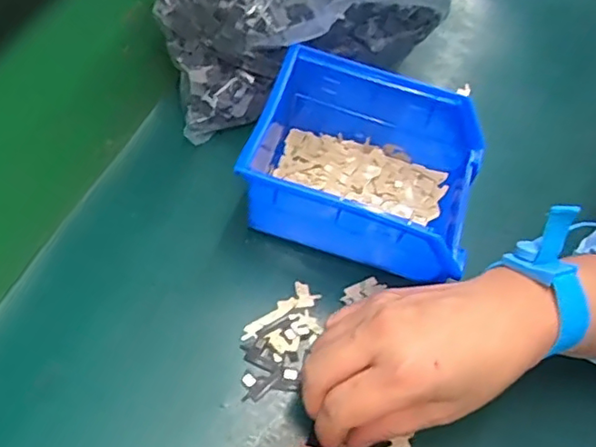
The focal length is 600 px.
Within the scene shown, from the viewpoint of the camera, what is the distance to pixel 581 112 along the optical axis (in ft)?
1.61

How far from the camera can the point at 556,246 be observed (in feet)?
1.03

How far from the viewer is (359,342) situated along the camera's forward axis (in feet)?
0.93

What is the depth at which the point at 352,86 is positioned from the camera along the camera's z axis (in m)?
0.39

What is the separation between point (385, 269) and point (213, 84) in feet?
0.55

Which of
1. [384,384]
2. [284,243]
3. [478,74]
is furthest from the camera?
[478,74]

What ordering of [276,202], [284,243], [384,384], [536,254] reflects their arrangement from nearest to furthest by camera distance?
[384,384]
[536,254]
[276,202]
[284,243]

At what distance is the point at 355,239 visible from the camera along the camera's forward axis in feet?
1.17

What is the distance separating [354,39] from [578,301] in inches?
8.32

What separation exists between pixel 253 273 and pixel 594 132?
12.07 inches

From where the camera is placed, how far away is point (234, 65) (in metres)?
0.41

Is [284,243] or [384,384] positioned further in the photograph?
[284,243]

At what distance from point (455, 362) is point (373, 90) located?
0.609ft

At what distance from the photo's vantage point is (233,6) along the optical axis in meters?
0.37

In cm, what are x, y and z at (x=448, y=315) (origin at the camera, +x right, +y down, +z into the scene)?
(7.2, 4.4, 28.9)

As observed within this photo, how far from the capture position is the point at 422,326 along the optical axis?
0.28 meters

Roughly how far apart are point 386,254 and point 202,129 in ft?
0.51

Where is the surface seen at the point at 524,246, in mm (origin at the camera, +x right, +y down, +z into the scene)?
(120, 12, 317)

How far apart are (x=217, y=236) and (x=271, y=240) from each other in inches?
1.34

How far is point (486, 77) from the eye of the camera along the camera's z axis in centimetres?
48.8

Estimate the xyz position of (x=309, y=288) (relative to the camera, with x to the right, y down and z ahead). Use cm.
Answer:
(0.7, 4.0, 37.0)

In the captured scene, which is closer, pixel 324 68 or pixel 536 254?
pixel 536 254

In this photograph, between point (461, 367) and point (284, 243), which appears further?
point (284, 243)
